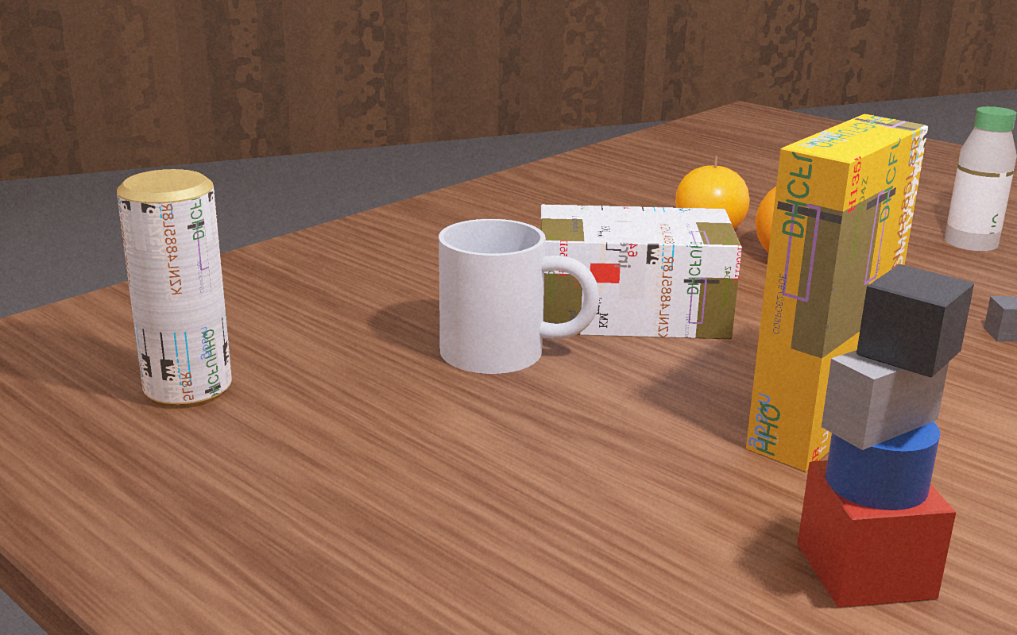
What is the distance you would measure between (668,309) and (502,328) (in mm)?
127

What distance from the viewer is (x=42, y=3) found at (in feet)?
10.935

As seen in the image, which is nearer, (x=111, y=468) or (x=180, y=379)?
(x=111, y=468)

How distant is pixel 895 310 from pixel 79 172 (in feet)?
11.343

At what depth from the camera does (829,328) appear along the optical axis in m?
0.590

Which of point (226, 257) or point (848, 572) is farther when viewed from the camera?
point (226, 257)

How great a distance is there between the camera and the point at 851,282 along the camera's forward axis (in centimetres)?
59.6

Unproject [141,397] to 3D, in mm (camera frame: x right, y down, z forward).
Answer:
(-223, 49, 690)

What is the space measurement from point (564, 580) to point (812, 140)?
25.8 centimetres

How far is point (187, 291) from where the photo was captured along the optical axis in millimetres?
648

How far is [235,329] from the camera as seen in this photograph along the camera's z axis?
2.561 feet

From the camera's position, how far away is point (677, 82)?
4240 mm

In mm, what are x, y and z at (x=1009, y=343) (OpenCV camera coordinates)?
(344, 18, 780)

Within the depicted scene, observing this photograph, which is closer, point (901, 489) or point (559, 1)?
point (901, 489)

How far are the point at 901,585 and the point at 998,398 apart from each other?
23.9 centimetres

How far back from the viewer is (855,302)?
0.608m

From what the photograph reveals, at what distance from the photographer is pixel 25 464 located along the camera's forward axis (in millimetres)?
617
